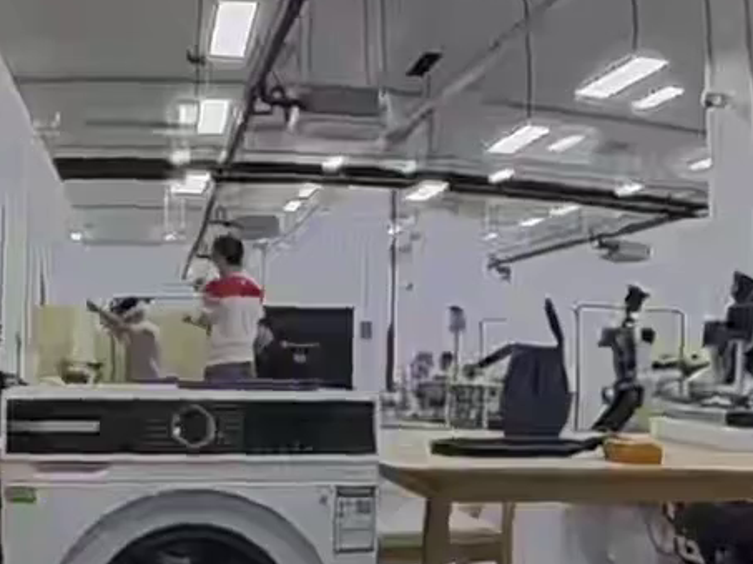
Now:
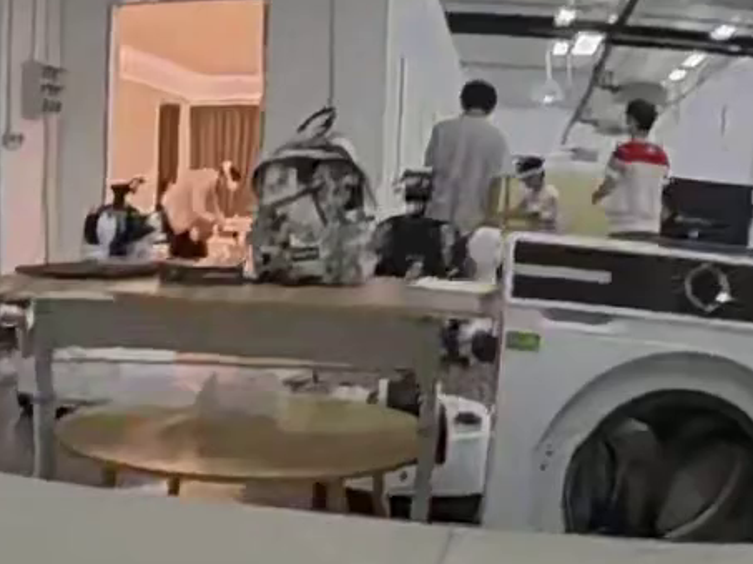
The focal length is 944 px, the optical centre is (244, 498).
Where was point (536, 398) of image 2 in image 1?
[40, 549]
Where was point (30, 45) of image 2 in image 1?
out of view
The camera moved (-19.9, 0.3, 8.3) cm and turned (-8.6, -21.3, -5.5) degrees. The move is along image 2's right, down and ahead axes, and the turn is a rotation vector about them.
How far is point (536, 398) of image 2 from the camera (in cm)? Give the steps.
Match in image 1: (40, 549)
Lens distortion: too large to triangulate
Depth ≈ 134.6 cm
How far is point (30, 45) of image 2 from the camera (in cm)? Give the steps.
Match in image 1: out of view, so can't triangulate
Depth ≈ 583.2 cm
